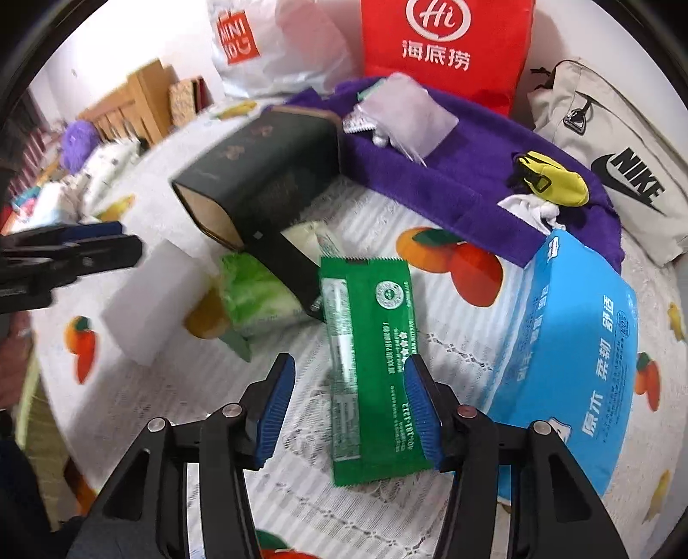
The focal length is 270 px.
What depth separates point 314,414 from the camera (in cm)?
13.3

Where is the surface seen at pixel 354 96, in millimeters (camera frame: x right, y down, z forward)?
(6, -246, 267)

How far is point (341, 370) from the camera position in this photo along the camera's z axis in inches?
5.12

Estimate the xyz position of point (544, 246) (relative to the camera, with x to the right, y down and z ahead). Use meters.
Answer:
(0.129, -0.031, 0.139)

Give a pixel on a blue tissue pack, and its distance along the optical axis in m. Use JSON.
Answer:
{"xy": [568, 361], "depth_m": 0.085}

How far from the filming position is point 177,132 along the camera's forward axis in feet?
1.048

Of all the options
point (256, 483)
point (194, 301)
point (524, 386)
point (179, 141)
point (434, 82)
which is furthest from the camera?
point (179, 141)

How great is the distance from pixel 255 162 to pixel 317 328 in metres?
0.111

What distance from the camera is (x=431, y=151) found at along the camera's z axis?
0.773 ft

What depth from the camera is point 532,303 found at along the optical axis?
12.3cm

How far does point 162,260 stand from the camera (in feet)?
0.481

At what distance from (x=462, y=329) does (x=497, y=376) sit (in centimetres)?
4.2

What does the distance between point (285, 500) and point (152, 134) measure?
1.070 m

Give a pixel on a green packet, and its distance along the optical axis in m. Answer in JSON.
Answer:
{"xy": [370, 365], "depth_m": 0.133}

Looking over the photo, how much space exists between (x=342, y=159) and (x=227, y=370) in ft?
0.606

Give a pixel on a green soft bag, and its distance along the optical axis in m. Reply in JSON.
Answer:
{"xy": [257, 292], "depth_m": 0.147}

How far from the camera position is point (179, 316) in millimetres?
149

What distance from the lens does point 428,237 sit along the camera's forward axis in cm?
18.9

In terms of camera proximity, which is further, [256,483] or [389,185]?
[389,185]

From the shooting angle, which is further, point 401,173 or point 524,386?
point 401,173
